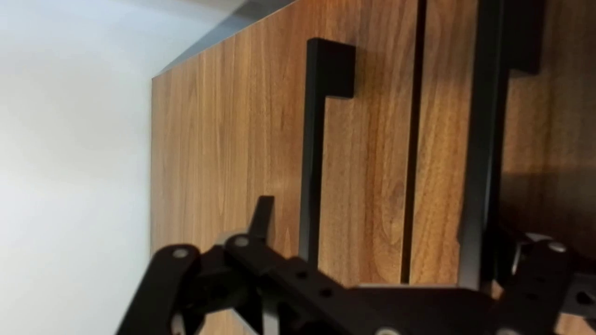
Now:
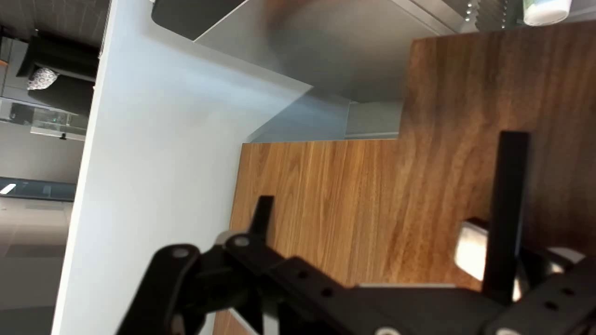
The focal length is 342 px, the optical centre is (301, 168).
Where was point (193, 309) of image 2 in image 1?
on the gripper
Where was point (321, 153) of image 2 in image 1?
[213, 64]
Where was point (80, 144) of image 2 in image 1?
hidden
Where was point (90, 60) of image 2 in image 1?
hidden
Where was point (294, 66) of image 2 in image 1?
out of view
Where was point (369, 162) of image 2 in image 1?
[257, 56]
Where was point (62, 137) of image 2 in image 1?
hidden
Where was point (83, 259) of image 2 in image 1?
out of view
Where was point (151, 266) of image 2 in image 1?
on the gripper
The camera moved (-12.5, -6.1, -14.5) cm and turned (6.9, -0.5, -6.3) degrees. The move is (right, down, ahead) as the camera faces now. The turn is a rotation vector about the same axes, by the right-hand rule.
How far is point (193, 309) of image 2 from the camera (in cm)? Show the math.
In image 1: it moves with the camera, so can't triangulate
Depth by eye ≈ 11.0 cm
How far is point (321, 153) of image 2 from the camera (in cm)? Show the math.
In image 1: (213, 64)
Lens distortion: small
Corrected for the turn = (213, 64) rotated by (-6.9, 0.5, 6.3) degrees = (228, 99)
Disparity in x = 228 − 321 = -93 px
Pixels from centre = 228 − 301 = -73 px
Depth = (focal length × move right − pixels from centre × move ahead) ÷ disparity = (342 × (-12.5) − (-73) × (-14.5)) ÷ (-93) = (-4275 − 1058.5) ÷ (-93) = -5333.5 ÷ (-93) = 57.3 cm
